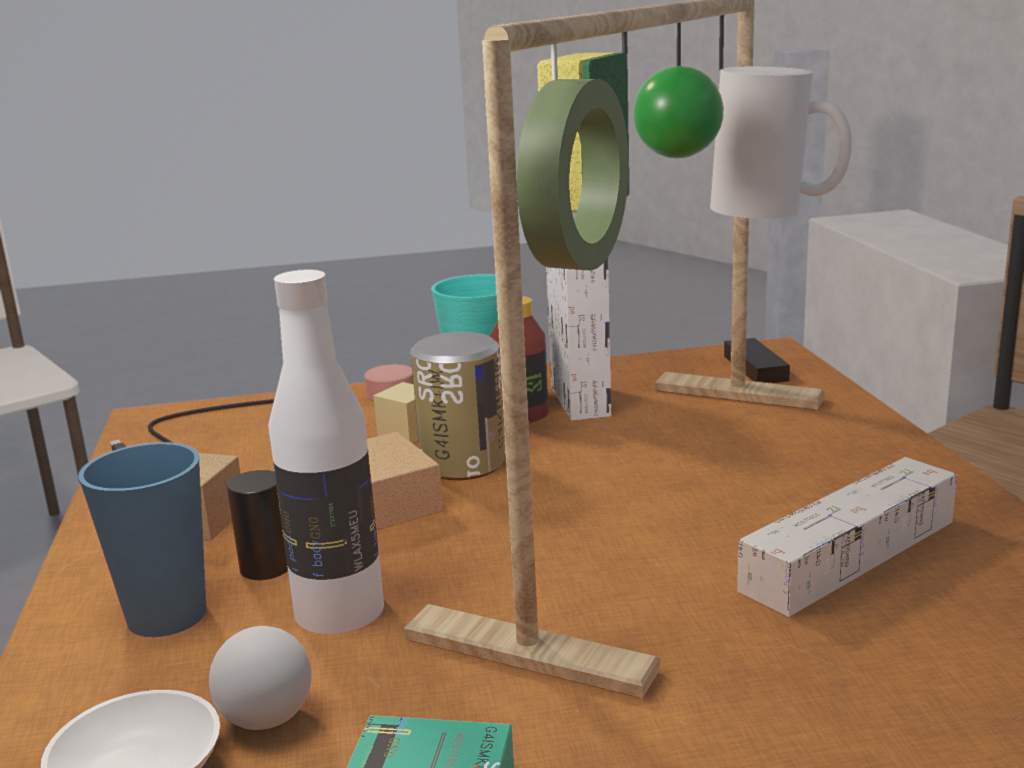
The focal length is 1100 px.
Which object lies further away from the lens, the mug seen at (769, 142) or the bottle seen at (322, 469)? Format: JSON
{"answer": "mug"}

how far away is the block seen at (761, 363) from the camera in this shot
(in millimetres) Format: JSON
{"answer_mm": 1104}

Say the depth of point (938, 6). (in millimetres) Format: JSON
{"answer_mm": 3877}

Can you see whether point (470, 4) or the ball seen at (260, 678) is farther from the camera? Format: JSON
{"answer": "point (470, 4)"}

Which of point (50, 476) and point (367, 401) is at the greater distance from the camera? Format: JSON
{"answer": "point (50, 476)"}

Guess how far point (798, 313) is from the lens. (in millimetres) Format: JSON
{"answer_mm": 3663}

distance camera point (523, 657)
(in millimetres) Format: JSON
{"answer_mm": 659}

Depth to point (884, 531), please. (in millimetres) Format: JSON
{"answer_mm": 751}

